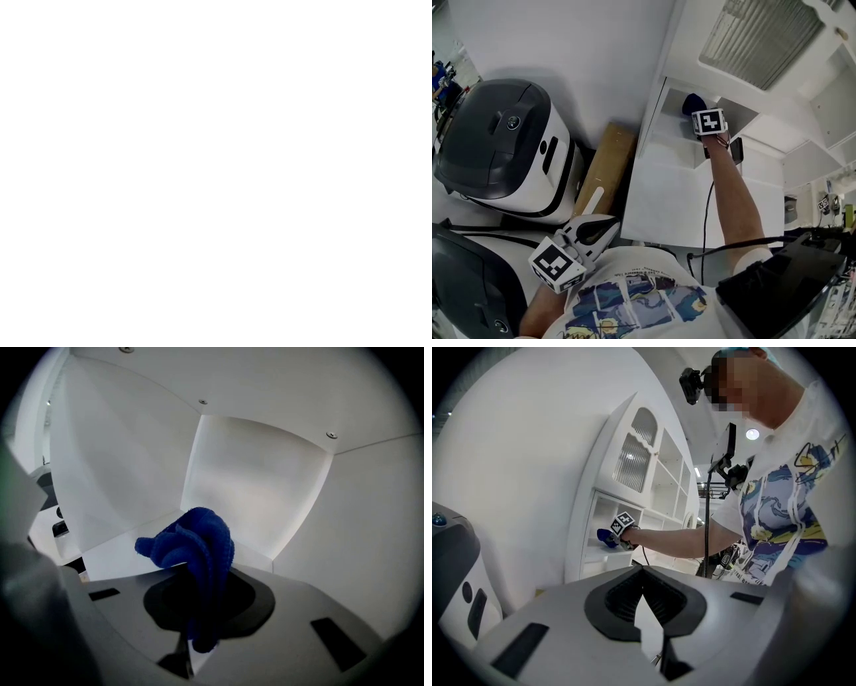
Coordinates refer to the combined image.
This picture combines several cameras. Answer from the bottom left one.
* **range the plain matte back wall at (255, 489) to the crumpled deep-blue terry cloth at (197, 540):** 15 centimeters
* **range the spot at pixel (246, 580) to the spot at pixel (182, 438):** 23 centimeters
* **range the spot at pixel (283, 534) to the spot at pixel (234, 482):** 15 centimeters
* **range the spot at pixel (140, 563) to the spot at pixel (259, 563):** 21 centimeters
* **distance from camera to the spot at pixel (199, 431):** 18 centimeters
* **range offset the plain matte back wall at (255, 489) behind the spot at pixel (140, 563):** 7 centimeters
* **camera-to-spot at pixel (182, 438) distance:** 16 centimeters
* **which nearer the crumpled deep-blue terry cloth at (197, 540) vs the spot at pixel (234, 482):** the crumpled deep-blue terry cloth at (197, 540)
